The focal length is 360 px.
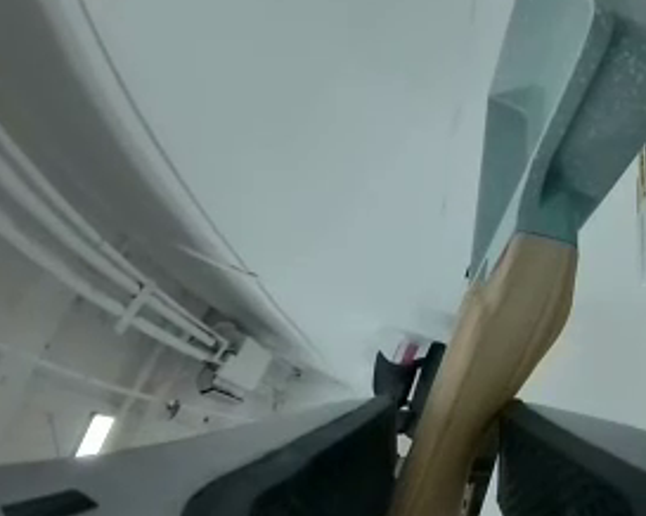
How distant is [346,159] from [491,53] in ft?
1.481

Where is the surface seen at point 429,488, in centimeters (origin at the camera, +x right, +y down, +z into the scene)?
(2.9, 7.4, 10.1)

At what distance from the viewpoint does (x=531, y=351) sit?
0.288 feet

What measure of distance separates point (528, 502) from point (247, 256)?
6.443ft

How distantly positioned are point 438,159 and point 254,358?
12.824ft

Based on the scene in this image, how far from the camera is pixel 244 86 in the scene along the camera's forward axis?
0.805 m

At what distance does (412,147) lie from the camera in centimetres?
67.0

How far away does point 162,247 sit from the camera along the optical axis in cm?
296.9

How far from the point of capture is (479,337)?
9.4cm

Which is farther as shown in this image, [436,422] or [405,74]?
[405,74]

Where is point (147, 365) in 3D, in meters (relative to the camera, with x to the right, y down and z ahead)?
(-1.819, 1.083, 3.724)

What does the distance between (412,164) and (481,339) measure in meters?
0.669

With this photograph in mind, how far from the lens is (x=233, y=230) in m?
1.747

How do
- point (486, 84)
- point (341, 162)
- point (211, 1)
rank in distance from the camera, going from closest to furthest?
point (486, 84)
point (211, 1)
point (341, 162)

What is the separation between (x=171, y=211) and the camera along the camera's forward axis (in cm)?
204.1

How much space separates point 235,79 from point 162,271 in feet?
9.769

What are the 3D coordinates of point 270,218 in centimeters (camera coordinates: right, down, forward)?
(-19.6, -14.3, 138.3)

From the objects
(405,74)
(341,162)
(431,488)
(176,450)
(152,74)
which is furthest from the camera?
(152,74)

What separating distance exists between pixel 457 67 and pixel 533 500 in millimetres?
548

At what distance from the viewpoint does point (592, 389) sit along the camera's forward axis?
357mm

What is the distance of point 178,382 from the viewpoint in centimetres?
415.9

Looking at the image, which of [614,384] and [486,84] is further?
[486,84]

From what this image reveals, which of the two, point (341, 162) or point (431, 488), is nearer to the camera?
point (431, 488)
